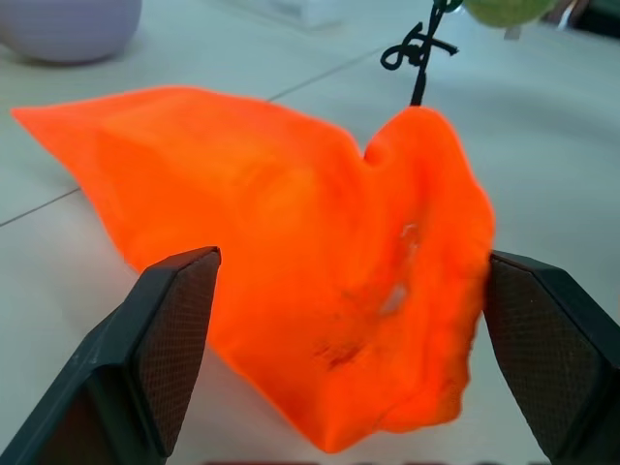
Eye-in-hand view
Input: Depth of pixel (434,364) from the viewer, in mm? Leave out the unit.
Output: 87
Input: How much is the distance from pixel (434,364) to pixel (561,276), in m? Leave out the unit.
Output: 0.033
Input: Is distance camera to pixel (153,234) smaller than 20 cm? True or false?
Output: True.
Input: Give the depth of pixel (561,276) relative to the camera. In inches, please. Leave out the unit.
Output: 2.9
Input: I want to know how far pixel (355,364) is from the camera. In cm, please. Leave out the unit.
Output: 9.7
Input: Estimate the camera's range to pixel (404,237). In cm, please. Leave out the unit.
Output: 10.8
